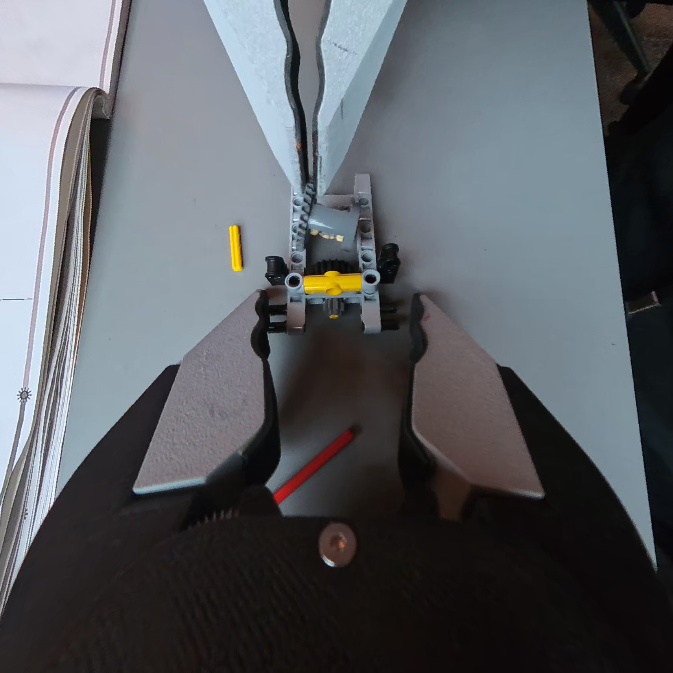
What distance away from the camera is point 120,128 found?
0.558 ft

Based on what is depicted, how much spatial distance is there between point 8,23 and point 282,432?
10.96 inches

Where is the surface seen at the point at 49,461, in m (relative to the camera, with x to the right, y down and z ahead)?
(-0.120, 0.052, 0.138)

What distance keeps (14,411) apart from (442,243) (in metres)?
0.205

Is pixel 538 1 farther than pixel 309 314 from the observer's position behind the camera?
Yes

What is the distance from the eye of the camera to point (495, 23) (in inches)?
7.37

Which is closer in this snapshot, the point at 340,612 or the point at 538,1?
the point at 340,612

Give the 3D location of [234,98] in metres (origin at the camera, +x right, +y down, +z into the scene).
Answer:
(-0.057, -0.135, 0.175)

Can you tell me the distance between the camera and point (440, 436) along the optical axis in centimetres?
7.2

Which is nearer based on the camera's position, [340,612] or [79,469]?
[340,612]

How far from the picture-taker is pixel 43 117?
0.150 metres

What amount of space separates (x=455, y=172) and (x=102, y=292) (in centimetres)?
19.0

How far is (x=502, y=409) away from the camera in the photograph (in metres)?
0.077

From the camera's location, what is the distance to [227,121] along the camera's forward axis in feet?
0.564

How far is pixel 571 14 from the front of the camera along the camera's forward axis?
18.9 centimetres

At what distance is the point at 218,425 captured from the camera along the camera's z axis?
75 mm

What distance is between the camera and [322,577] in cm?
4.8

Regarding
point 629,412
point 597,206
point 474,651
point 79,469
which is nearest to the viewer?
point 474,651

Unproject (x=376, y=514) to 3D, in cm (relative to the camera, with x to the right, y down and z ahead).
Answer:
(1.7, 7.4, 13.6)

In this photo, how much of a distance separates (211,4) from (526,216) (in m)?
0.159

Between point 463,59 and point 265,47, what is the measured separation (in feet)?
0.513

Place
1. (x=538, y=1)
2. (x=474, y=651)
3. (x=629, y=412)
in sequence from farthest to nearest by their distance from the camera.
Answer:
(x=538, y=1), (x=629, y=412), (x=474, y=651)
